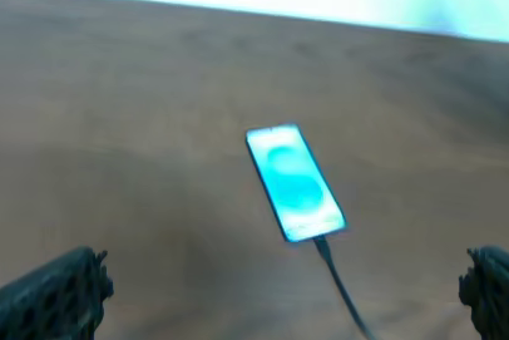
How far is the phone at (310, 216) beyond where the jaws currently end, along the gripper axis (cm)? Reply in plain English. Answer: In the gripper's forward direction, the gap from the tips to the phone at (310, 216) measures 29.7 centimeters.
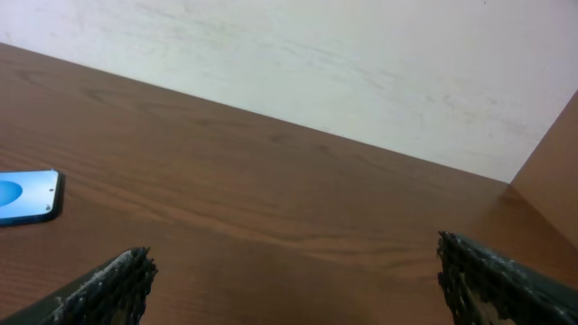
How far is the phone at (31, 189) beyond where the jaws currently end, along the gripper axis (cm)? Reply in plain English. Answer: In the gripper's forward direction, the gap from the tips to the phone at (31, 189) measures 17.2 centimeters.
